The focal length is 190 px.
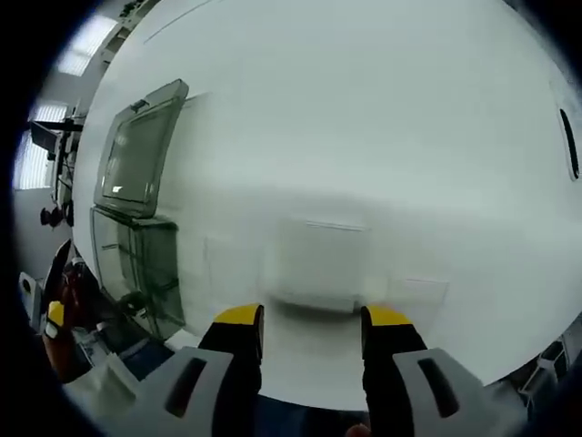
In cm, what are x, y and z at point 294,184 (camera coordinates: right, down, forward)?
(-0.7, -2.3, 12.0)

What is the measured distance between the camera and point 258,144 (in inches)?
4.78

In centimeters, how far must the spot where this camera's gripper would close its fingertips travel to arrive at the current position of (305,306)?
1.3

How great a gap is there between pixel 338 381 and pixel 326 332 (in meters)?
0.067

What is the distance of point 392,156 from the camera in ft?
0.350

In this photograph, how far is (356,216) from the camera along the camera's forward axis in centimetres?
11.4

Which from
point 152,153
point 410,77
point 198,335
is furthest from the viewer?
point 198,335

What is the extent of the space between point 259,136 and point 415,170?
10.6 centimetres

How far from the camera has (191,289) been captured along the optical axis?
145mm

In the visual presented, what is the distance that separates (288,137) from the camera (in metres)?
0.117

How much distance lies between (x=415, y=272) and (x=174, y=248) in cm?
19.4

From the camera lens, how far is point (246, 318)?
0.268 ft

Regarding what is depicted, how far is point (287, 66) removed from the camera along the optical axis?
11.2 centimetres

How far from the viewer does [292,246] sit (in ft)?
0.404

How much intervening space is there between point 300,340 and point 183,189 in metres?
0.157

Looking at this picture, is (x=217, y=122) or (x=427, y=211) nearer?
(x=427, y=211)

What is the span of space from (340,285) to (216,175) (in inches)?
4.66

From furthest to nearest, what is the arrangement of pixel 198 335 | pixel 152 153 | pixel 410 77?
1. pixel 198 335
2. pixel 152 153
3. pixel 410 77

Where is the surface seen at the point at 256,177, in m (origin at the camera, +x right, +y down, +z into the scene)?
(-0.033, -0.029, 0.124)

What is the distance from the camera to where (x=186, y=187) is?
0.136 m

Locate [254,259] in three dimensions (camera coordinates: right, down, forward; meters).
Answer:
(-0.036, 0.028, 0.129)

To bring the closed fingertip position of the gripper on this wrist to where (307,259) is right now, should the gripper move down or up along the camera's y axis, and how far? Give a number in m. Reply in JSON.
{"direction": "up", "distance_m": 0.030}

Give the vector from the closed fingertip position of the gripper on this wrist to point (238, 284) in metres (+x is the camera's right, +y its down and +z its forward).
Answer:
(-0.063, -0.007, 0.006)

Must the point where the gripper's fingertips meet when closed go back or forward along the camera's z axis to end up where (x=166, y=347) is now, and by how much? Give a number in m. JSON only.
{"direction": "forward", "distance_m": 0.044}

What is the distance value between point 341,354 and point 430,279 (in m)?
0.090

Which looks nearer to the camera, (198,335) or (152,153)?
(152,153)

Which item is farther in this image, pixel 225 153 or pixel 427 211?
pixel 225 153
